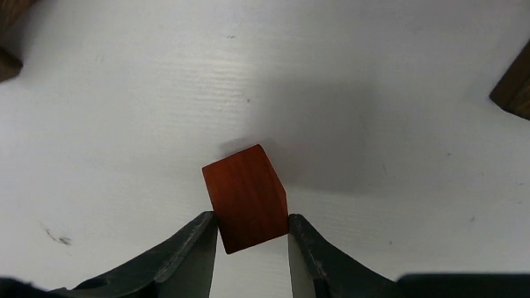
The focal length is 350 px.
The red-brown block at (246,191) won't move. To reach it, does the dark brown block at (521,92) go up or down in the image?
a) down
b) up
-> a
Which way should the gripper move sideways to line up with the dark brown block at (521,92), left or right?
a) right
b) left
-> a
The dark brown block at (521,92) is the destination. Which way should the red-brown block at (246,191) be pushed: left or right?
a) right
b) left
-> a
